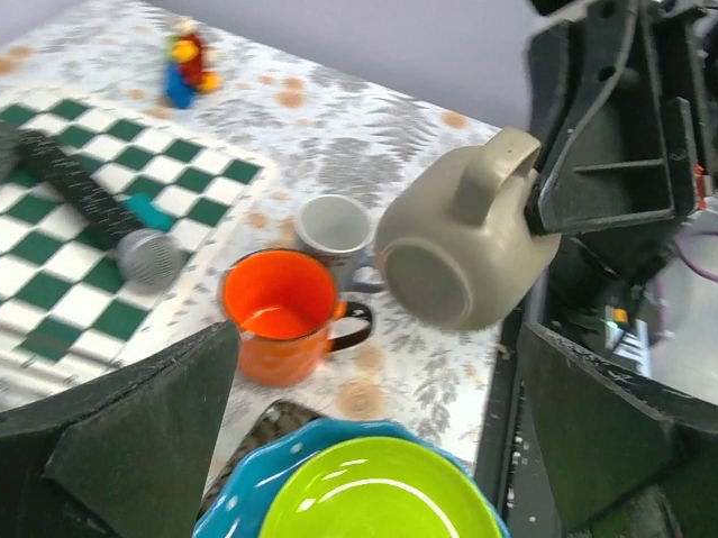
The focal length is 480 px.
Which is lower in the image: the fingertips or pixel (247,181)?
The fingertips are lower in the image.
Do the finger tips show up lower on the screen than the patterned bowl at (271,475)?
No.
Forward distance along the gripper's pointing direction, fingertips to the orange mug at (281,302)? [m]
It's 0.184 metres.
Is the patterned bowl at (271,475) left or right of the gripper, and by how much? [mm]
68 millimetres to the left or so.
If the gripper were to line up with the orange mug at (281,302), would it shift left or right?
The answer is left.
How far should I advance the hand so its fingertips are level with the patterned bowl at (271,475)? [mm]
Around 16 millimetres forward.
